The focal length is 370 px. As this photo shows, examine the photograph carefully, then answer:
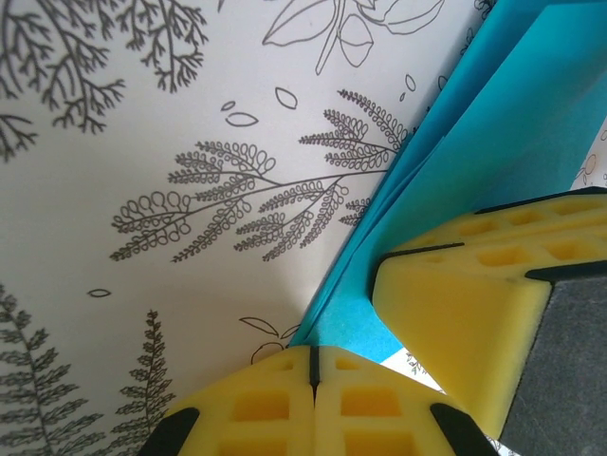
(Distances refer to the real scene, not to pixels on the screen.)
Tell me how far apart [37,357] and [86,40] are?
0.05 metres

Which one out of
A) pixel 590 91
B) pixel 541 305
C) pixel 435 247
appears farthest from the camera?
pixel 590 91

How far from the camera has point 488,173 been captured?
11.2 centimetres

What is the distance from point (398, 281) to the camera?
0.291ft

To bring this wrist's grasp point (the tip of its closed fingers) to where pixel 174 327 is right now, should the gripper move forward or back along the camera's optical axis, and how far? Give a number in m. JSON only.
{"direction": "back", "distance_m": 0.021}

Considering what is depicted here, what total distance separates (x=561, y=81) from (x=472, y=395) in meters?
0.10

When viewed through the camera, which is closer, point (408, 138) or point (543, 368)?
point (543, 368)

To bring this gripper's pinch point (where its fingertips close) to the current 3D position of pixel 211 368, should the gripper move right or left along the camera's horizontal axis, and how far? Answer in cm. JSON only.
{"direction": "left", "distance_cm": 2.3}

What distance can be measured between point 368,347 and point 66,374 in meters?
0.07

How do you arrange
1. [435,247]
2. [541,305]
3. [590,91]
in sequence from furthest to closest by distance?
[590,91] → [435,247] → [541,305]

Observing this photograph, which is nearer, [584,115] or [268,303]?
[268,303]

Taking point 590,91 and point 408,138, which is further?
point 590,91

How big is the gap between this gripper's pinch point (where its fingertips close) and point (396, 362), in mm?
37

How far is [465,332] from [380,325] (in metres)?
0.03

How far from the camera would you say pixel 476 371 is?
7.4cm

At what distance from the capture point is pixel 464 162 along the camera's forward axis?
4.12 inches

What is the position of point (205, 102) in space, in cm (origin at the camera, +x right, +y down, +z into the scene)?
(-1.8, -2.2, 6.4)

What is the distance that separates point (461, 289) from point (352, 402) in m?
0.03

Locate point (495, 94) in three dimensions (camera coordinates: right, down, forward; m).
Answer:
(0.053, -0.038, 0.104)

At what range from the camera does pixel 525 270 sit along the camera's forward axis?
6.9 centimetres

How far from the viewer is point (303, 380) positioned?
72 mm

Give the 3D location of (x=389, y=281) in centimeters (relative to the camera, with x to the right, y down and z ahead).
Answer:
(2.0, 1.3, 9.2)

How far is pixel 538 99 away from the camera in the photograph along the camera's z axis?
0.375 feet

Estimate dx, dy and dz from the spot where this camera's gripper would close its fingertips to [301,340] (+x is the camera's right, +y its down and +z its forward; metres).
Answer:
(-0.003, -0.007, -0.002)

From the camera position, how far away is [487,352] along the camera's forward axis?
7.1 cm

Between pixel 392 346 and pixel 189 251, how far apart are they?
0.07m

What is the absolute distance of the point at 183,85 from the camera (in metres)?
0.06
